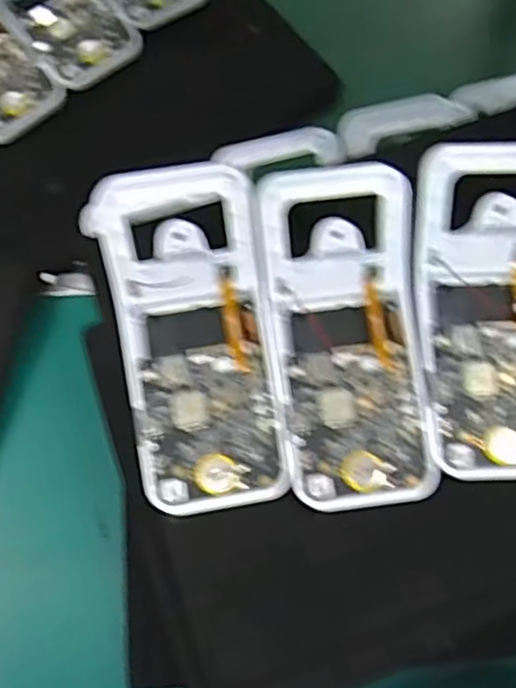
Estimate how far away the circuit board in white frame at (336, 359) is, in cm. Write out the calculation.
Endpoints: (329, 168), (364, 508)
True size ≈ 18.1 cm
Size in the image = √((364 − 329)² + (508 − 168)²) = 342 px
Focal length ≈ 690 px
Distance from the camera = focal length × true size / size in the image = 690 × 18.1 / 342 = 36.5 cm
